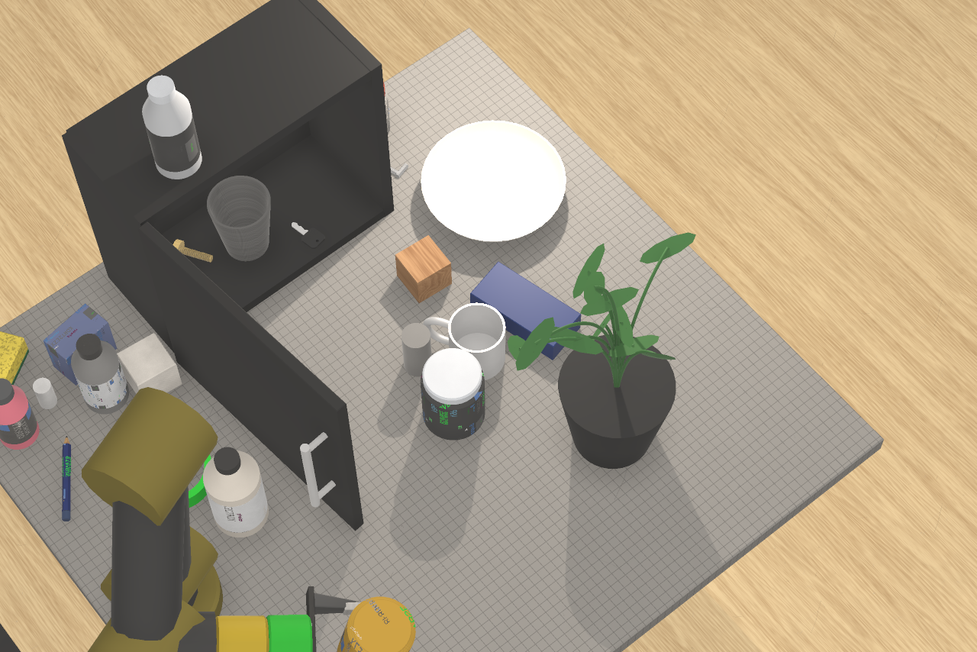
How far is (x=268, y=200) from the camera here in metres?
2.538

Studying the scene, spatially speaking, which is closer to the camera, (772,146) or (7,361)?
(7,361)

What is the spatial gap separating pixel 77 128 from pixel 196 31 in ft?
5.279

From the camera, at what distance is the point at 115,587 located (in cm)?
201.7

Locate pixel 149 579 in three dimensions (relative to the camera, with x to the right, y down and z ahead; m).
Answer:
(-0.339, 0.253, 1.998)

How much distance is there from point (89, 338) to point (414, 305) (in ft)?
1.393

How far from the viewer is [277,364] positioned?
2205 millimetres

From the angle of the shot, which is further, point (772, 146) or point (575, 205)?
point (772, 146)

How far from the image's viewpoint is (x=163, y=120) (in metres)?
2.209

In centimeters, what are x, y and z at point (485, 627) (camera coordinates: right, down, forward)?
(-0.4, 35.7, 236.8)

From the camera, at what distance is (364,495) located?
2.454m

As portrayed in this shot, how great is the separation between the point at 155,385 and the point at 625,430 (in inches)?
23.42

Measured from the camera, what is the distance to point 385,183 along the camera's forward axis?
2592 mm

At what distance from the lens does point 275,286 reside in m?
2.586

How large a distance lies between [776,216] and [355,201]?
125.9 centimetres

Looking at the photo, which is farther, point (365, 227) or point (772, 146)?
point (772, 146)

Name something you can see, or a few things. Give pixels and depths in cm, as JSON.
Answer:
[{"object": "bottle", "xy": [236, 492], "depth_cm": 233.2}, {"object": "cup", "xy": [241, 216], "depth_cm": 261.0}]

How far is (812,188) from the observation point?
371.8 centimetres
